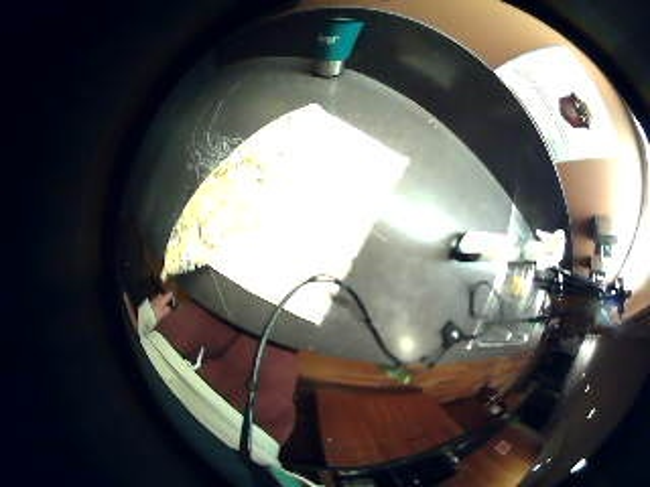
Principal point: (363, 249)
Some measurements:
Question: How far back is pixel x=425, y=301 relative to pixel x=350, y=319, as seen by the camera (m)? Leave out the unit.
Answer: 0.050

Question: At what distance from the camera does pixel x=443, y=303 appear (m)? Leave out the unit.
Answer: 0.341

Question: what is distance between pixel x=397, y=138 and pixel x=427, y=301
Measure in m. Leave out the unit.
Answer: 0.394

